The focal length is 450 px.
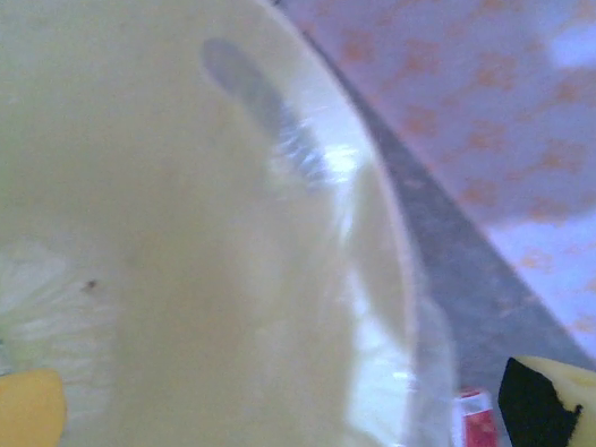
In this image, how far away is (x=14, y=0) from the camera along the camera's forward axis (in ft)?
0.60

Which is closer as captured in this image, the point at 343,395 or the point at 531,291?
the point at 343,395

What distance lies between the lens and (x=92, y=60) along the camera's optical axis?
22.7cm

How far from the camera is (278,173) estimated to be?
0.26 meters

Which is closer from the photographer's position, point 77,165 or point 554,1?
point 77,165

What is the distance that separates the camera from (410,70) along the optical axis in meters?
0.62

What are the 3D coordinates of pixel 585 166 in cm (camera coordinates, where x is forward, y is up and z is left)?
(58.2, 7.2, -36.5)

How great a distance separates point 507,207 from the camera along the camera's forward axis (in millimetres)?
677

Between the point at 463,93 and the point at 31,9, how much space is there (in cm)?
54.2

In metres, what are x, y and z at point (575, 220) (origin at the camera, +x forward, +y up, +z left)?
(0.633, 0.005, -0.383)

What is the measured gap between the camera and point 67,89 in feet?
0.80

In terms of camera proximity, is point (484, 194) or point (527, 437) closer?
point (527, 437)

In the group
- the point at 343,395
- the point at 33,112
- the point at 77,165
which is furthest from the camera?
the point at 77,165

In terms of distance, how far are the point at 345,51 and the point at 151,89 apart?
0.47 m

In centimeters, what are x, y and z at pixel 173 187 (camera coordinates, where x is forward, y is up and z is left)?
(31.0, 2.6, 8.8)

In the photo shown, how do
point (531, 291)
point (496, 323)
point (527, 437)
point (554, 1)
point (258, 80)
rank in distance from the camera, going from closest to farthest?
point (527, 437) → point (258, 80) → point (554, 1) → point (496, 323) → point (531, 291)

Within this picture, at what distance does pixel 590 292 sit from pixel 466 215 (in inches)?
8.39

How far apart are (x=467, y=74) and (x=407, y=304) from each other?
492mm

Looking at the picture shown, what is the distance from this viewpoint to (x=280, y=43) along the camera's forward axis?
0.21m

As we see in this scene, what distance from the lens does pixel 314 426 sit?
187 mm

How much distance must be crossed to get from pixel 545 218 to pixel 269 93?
0.57 m

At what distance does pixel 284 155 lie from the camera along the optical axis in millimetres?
251

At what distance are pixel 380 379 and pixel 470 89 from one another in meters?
0.52
